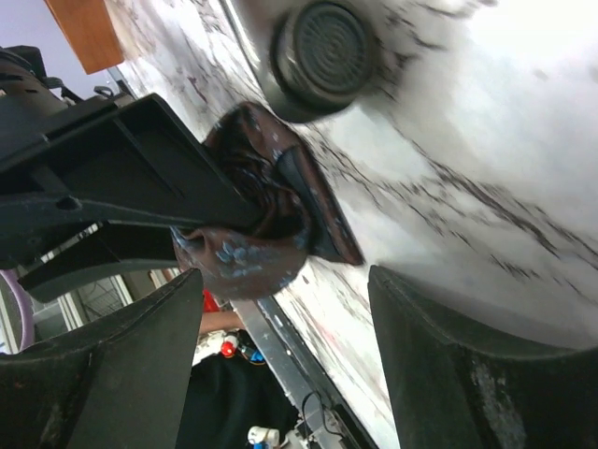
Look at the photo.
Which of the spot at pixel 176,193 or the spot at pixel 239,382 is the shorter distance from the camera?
The spot at pixel 176,193.
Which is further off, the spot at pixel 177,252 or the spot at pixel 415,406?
The spot at pixel 177,252.
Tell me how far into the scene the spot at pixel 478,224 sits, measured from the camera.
Approximately 90 mm.
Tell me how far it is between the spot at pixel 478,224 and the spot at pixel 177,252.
Approximately 139 mm.
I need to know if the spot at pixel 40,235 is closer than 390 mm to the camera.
Yes.
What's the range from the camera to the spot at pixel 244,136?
Approximately 177 mm.
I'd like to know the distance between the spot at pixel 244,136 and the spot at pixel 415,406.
Approximately 136 mm.
